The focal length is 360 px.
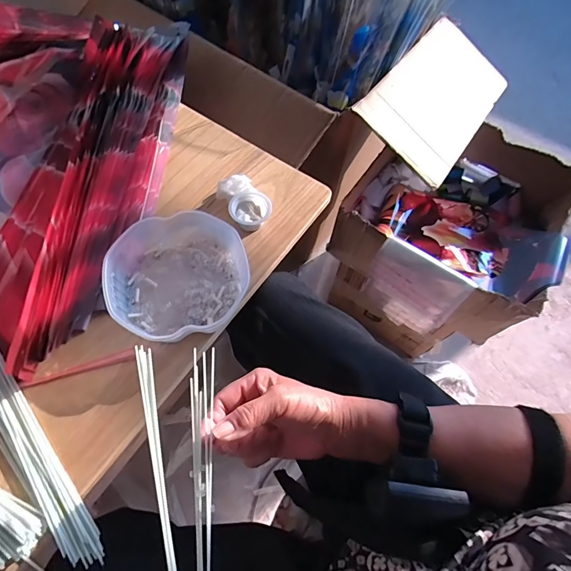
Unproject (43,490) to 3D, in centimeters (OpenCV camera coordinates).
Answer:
(-22.6, 19.2, 34.0)

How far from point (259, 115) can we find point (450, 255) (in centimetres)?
45.1

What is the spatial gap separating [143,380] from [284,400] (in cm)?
11.1

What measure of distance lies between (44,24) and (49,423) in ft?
2.072

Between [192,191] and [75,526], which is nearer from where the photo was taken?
[75,526]

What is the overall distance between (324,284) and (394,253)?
0.445 metres

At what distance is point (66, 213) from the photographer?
434mm

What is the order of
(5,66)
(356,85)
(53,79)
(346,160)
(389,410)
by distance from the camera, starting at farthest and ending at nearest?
(346,160), (356,85), (53,79), (5,66), (389,410)

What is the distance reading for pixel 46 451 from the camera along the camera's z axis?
1.168ft

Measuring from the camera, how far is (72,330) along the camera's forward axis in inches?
15.99

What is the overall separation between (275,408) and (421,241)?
1.931 ft

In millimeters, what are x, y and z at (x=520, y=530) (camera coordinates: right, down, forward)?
(119, 124, 184)

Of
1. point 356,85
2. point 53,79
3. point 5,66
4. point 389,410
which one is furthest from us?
point 356,85

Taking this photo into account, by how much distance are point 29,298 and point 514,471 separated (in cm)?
47.5

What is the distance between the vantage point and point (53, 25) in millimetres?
597

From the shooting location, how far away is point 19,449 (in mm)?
353

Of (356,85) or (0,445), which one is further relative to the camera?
(356,85)

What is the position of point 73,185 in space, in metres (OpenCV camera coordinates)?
(-0.262, -0.124, 0.449)

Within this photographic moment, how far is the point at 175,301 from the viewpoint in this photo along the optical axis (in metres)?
0.434

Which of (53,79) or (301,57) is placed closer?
(53,79)

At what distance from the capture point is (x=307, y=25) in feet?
2.419

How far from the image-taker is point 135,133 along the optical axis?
0.509 m

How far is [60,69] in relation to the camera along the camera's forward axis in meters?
0.549
